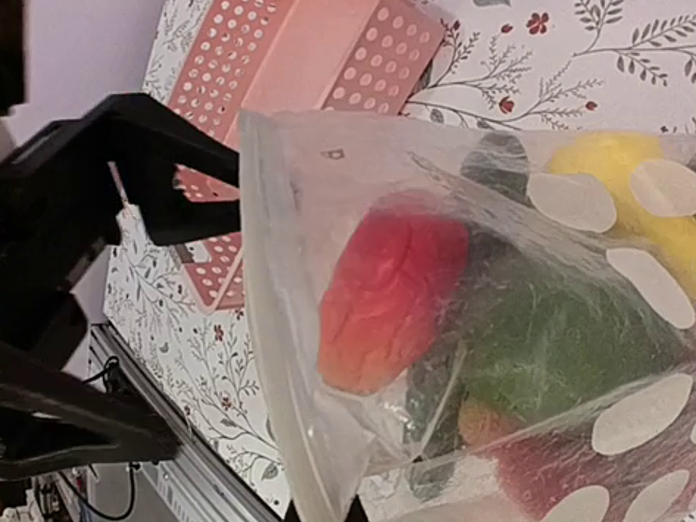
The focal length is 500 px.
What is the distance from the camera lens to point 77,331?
0.550ft

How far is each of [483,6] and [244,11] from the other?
235 millimetres

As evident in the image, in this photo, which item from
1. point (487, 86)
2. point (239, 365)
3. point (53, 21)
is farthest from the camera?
point (53, 21)

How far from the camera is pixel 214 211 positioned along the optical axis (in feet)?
0.634

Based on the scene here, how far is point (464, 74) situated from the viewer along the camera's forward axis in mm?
329

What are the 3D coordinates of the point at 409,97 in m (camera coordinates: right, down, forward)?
(0.047, -0.122, 0.361)

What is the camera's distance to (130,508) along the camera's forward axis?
0.718 metres

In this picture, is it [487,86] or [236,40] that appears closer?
[487,86]

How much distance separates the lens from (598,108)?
0.265m

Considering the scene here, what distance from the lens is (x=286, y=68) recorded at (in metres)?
0.459

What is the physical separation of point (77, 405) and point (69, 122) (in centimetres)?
11.8

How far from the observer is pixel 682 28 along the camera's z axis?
22.5 centimetres

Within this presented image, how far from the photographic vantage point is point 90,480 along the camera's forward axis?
85.7 cm

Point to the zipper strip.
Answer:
(274, 333)

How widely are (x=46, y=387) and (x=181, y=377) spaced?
1.703ft

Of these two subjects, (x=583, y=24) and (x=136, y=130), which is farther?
(x=583, y=24)

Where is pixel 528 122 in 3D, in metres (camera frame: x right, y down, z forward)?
(0.116, -0.087, 0.297)
